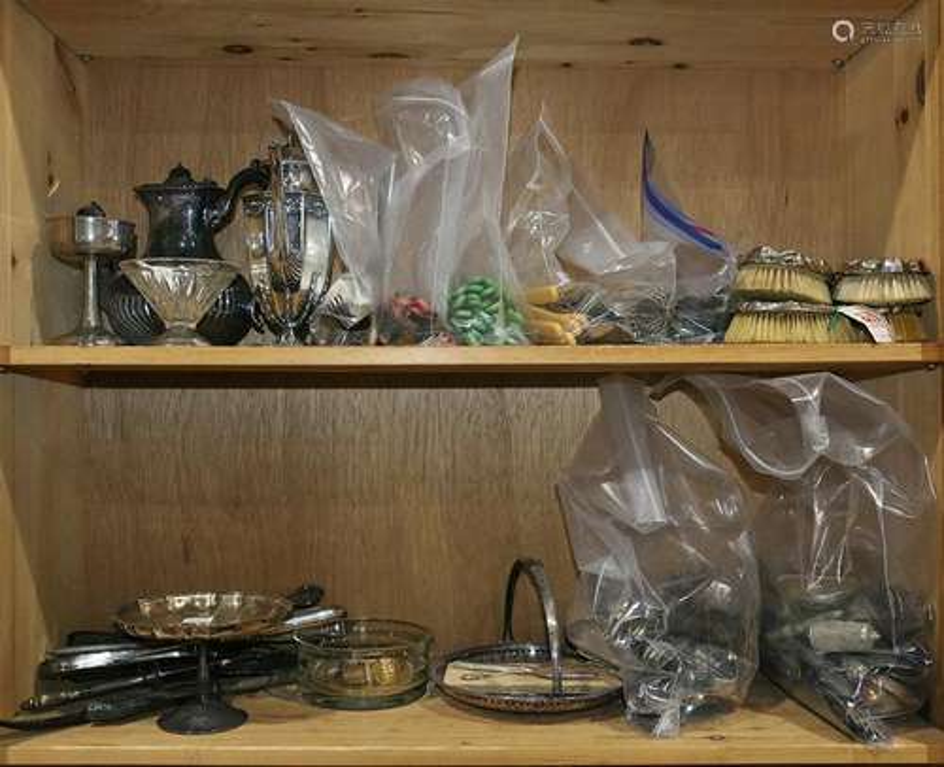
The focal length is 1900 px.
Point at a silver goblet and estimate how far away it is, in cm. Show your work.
Pixel: (87, 254)
Endpoints: (89, 344), (93, 203)
Apparent span = √((93 − 89)² + (344 − 203)²) = 141 px
True span ≈ 16.4 cm
Depth = focal length × true span ÷ apparent span = 1900 × 16.4 ÷ 141 = 221.0 cm
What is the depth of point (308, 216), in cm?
218.2
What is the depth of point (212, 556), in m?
2.414
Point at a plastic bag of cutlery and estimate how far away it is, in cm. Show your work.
Pixel: (661, 565)
Endpoints: (616, 376), (691, 713)
Apparent span = √((691 − 616)² + (713 − 376)²) = 345 px
True span ≈ 40.1 cm
Depth = focal length × true span ÷ apparent span = 1900 × 40.1 ÷ 345 = 220.8 cm
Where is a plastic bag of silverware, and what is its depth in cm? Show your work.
Pixel: (837, 543)
Endpoints: (799, 376), (882, 739)
Apparent span = √((882 − 799)² + (739 − 376)²) = 372 px
True span ≈ 42.7 cm
Depth = focal length × true span ÷ apparent span = 1900 × 42.7 ÷ 372 = 218.1 cm
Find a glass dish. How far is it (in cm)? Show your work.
Pixel: (363, 664)
Endpoints: (299, 669), (427, 658)
Apparent span = √((427 − 299)² + (669 − 658)²) = 128 px
True span ≈ 15.0 cm
Depth = focal length × true span ÷ apparent span = 1900 × 15.0 ÷ 128 = 222.7 cm
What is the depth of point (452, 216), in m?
2.136
